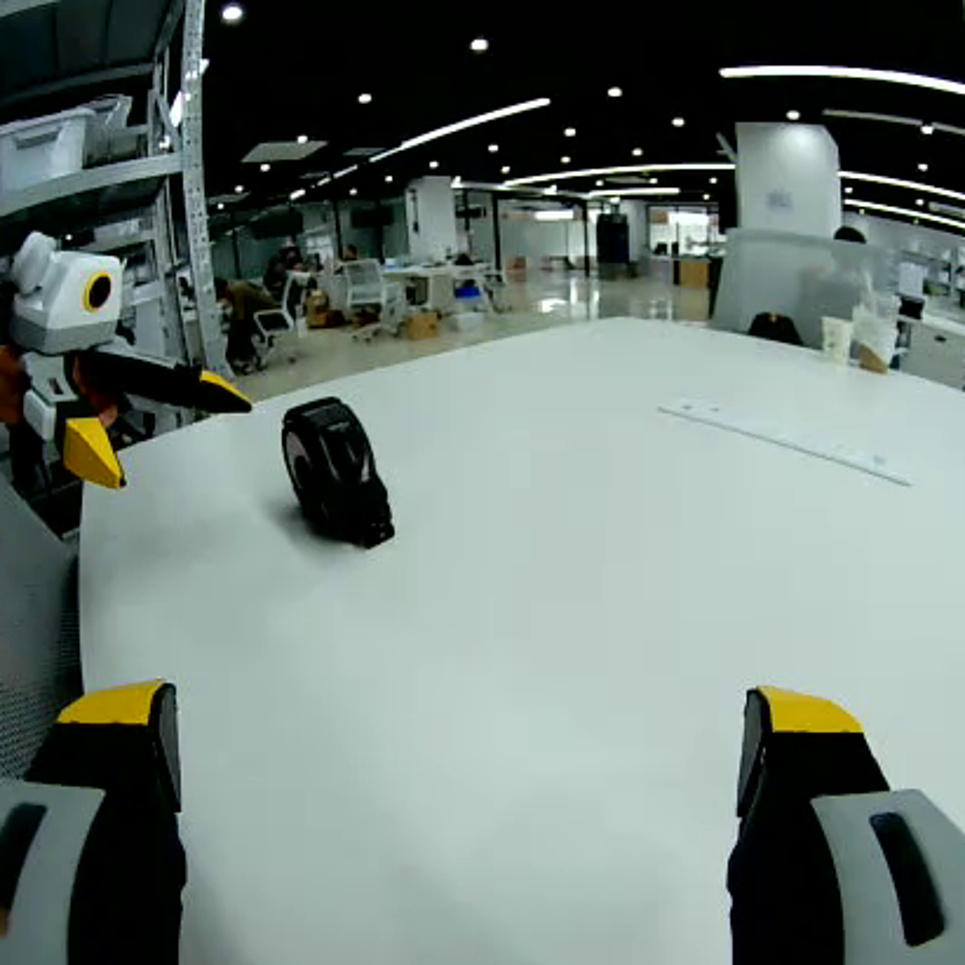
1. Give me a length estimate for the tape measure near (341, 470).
It measures roughly 4.0 inches.
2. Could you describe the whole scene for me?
Two black and grey gripper fingers with yellow tips reach in from the bottom over a large white table, and another robot gripper is visible at the left beside metal shelving. A black object and a long, thin pale strip lie on the tabletop. Behind it is an office with a dark ceiling, bright lights, desks, chairs and a few people.
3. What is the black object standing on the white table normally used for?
Measuring lengths
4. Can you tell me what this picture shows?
A robot gripper's view over a white table holding a black tape measure and a thin pale strip, with an open office behind it.
